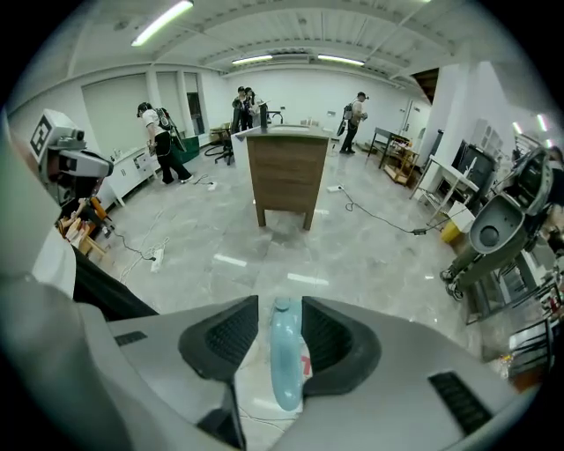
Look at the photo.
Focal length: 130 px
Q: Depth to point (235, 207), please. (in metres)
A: I'd say 1.40 m.
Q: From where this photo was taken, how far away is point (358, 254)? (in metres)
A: Point (358, 254) sits about 1.01 m away.
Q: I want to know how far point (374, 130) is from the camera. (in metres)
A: 3.49 m, roughly.
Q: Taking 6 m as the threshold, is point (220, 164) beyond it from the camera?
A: Nope.
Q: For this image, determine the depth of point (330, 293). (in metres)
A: Close to 0.80 m.
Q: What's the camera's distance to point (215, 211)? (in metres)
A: It's roughly 1.35 m from the lens.
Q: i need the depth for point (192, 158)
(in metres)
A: I'd estimate 2.87 m.
